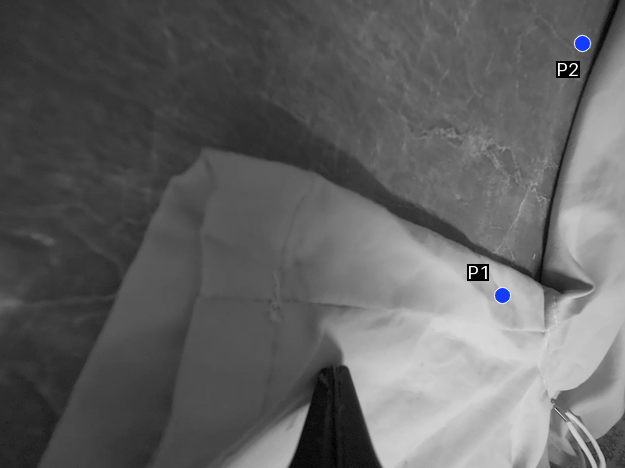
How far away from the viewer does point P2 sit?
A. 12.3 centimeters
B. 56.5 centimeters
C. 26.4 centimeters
A
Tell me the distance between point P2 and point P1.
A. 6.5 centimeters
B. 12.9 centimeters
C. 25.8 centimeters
B
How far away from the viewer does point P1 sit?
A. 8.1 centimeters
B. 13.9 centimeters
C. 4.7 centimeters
B
